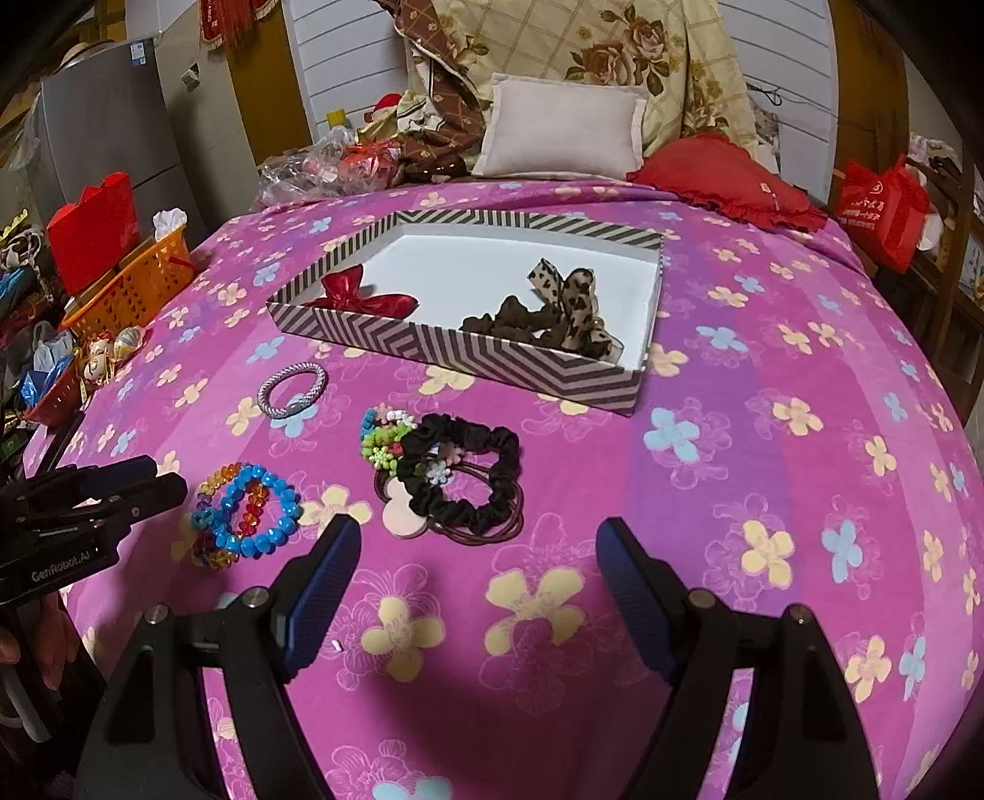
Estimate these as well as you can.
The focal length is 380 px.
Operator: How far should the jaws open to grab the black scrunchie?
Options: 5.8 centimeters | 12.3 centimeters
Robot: 5.8 centimeters
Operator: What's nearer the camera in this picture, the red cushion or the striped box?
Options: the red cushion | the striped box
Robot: the striped box
